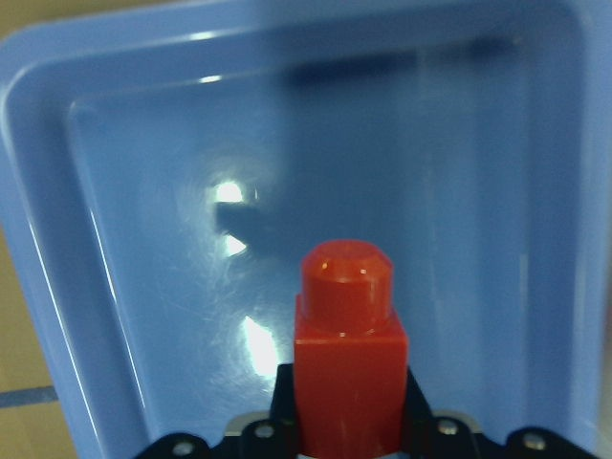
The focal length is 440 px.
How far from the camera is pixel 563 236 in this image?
0.702 ft

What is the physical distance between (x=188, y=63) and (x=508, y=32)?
14.3 cm

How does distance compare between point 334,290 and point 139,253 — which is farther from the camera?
point 139,253

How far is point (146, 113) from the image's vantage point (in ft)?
0.666

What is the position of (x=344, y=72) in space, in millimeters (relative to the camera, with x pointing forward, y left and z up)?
(204, -17, 73)

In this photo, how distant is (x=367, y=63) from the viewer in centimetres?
20.4

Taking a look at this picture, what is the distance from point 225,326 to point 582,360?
182mm

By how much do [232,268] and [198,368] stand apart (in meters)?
0.060

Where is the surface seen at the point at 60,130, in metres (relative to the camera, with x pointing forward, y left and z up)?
(0.199, 0.111, 0.045)

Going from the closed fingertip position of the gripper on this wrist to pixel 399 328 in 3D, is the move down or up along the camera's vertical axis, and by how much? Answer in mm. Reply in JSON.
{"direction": "up", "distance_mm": 30}

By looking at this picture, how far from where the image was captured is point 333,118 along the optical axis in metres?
0.209

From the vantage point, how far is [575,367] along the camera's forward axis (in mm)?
222

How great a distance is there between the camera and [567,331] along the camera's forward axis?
0.728 feet

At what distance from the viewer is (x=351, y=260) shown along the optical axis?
0.404 ft

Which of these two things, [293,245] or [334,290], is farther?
[293,245]

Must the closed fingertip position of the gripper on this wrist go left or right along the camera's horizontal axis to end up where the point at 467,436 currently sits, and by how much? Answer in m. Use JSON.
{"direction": "right", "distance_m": 0.027}

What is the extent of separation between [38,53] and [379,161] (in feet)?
0.497

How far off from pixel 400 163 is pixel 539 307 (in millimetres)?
110

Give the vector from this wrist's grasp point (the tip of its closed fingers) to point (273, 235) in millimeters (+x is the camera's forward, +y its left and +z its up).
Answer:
(62, 30, 55)

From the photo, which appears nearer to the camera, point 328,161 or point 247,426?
point 247,426

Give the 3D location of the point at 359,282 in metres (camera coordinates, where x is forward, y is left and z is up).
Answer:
(0.119, -0.014, -0.014)

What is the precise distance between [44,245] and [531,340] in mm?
249

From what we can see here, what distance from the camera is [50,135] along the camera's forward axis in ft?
0.637

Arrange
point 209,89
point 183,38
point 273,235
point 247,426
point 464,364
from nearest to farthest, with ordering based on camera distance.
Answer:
point 247,426, point 183,38, point 209,89, point 273,235, point 464,364

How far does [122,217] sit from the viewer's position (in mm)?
215

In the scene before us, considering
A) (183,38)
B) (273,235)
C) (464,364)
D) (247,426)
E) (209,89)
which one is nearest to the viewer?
(247,426)

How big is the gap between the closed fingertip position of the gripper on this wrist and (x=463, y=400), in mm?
128
